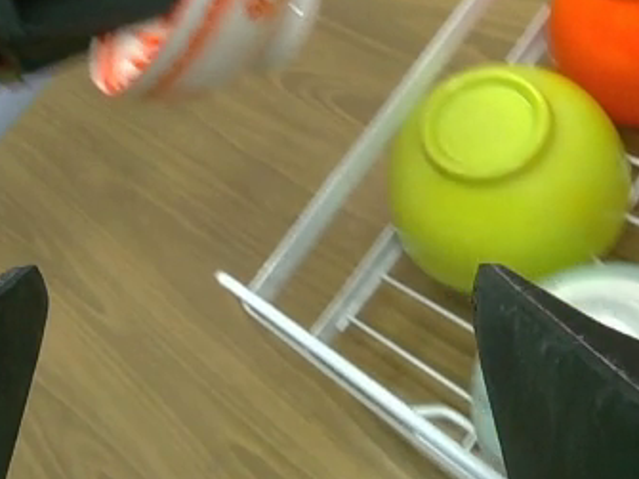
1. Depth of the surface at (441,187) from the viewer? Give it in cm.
31.4
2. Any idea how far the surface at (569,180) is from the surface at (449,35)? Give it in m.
0.092
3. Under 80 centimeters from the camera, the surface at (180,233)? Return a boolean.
true
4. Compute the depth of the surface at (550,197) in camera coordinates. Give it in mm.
302
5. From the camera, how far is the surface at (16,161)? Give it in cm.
65.3
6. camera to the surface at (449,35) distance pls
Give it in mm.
345
